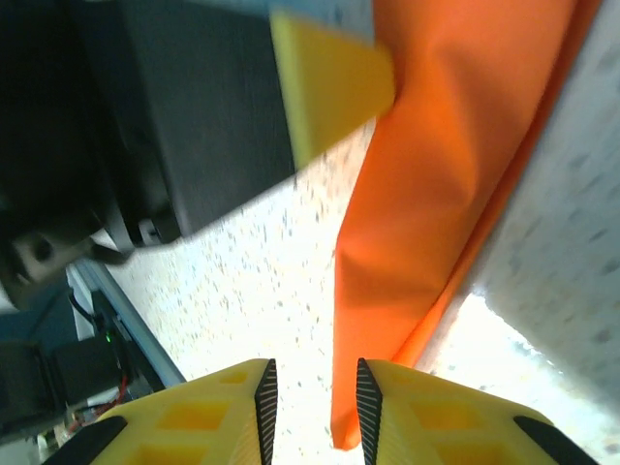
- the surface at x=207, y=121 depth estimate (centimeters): 9
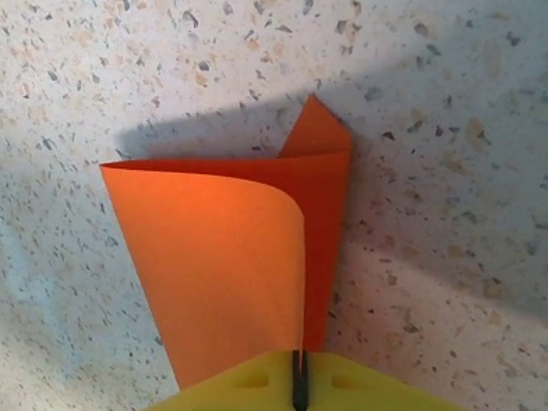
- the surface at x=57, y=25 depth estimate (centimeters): 15
